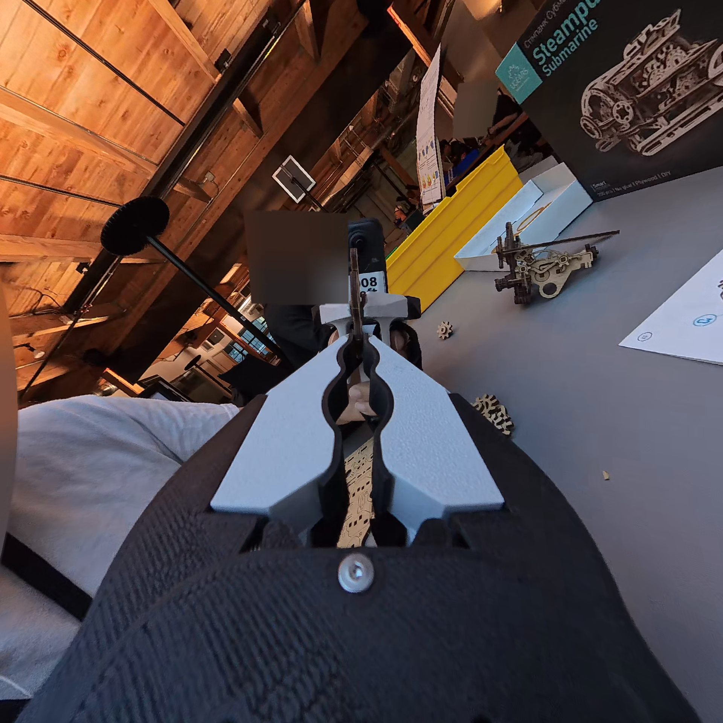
**Question:** Check whether the distance from the camera to pixel column 634, row 478 is below 8.2 centimetres. Yes or no?
**Answer:** no

**Question:** How far off is pixel column 96, row 164 from whoever took this picture in centimetres? No need to be exact. Spell it out.
**Answer:** three hundred six centimetres

**Question:** How far into the scene is pixel column 541, row 681, counting from the camera in centimetres? No need to be exact. Spell it out.
**Answer:** four centimetres

**Question:** pixel column 441, row 126 or pixel column 465, row 437 nearer to camera
**Answer:** pixel column 465, row 437

**Question:** Pixel column 102, row 307 — depth in centimetres? No need to be exact. Spell it out.
**Answer:** four hundred sixty-nine centimetres

**Question:** Taking depth into account, what's the distance between pixel column 634, row 478 and pixel column 96, row 164 in centimetres? No need to be exact. Spell it out.
**Answer:** four hundred fifty-three centimetres

